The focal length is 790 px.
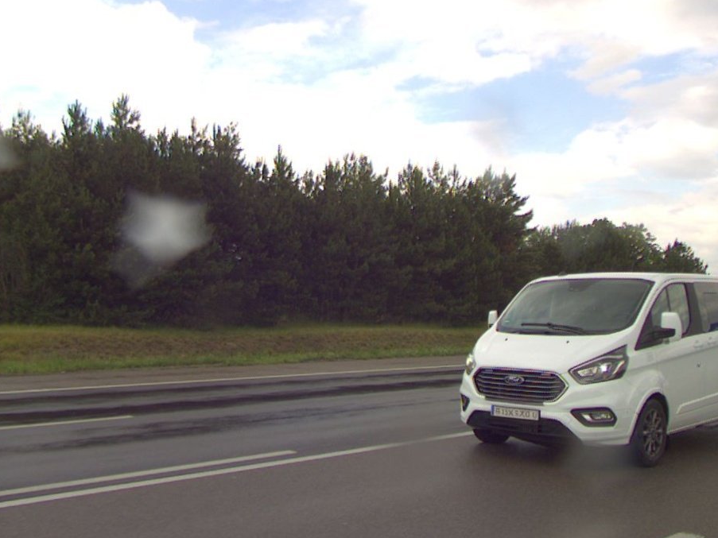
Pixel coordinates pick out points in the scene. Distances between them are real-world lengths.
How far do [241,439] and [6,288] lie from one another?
19022 millimetres

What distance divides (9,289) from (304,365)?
12.0 m

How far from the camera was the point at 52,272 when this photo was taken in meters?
26.1

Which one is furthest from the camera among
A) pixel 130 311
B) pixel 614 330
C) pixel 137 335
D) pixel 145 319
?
pixel 145 319

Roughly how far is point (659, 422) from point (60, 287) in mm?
22267

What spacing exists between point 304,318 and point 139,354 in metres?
13.7

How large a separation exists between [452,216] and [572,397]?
35.7 metres

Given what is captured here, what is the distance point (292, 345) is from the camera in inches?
1149

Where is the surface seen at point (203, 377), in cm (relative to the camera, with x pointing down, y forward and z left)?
(226, 1683, 338)

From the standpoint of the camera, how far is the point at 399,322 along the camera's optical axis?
39.5 m

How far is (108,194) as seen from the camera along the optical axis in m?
28.9

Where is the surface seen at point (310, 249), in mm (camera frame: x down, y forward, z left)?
(-886, 36947, 2289)

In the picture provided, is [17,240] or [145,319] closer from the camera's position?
[17,240]

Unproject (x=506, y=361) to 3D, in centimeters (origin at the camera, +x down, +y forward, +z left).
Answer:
(97, 879, -157)

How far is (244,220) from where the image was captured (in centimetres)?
3181

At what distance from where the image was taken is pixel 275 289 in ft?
106

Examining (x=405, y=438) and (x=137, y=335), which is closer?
(x=405, y=438)

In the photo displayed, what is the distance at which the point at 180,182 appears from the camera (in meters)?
28.8

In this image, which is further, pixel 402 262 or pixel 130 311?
pixel 402 262

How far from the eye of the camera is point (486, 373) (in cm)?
901

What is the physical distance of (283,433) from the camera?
944 cm

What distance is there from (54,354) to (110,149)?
489 inches

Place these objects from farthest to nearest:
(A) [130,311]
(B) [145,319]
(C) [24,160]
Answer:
1. (C) [24,160]
2. (B) [145,319]
3. (A) [130,311]
